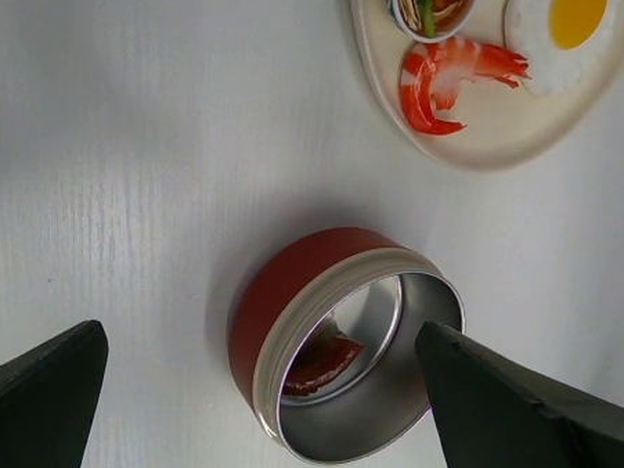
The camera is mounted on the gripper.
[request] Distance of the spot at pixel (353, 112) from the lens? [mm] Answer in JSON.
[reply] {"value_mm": 260}
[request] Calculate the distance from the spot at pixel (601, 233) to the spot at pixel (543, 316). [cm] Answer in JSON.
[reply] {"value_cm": 7}
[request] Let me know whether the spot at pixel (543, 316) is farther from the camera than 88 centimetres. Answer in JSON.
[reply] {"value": false}
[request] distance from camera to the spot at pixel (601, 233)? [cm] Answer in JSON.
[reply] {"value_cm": 42}
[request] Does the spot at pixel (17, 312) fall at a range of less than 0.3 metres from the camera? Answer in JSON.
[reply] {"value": true}
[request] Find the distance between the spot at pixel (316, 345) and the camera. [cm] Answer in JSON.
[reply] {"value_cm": 29}
